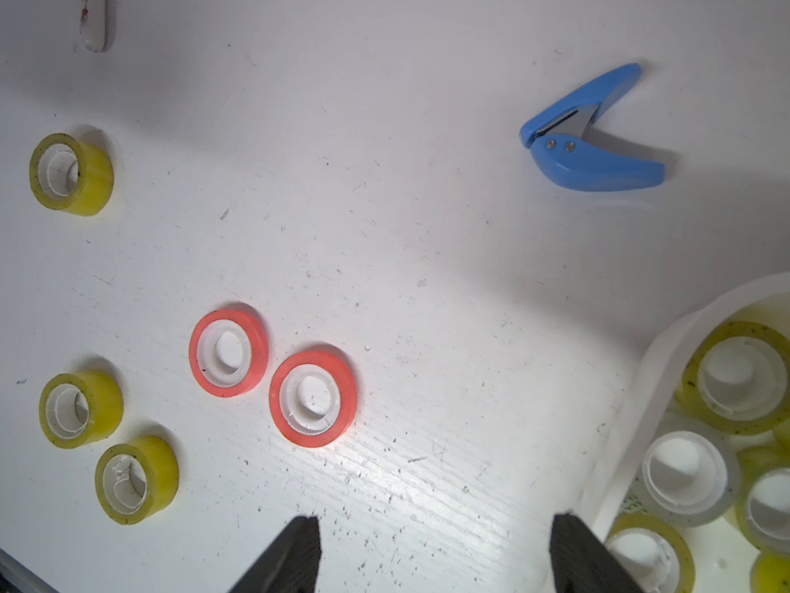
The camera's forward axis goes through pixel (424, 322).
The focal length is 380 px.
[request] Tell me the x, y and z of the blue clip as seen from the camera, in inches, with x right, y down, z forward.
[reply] [2.7, -2.7, 7.0]
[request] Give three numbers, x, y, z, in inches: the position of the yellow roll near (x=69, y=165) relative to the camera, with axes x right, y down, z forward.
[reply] [-9.8, -3.9, 10.2]
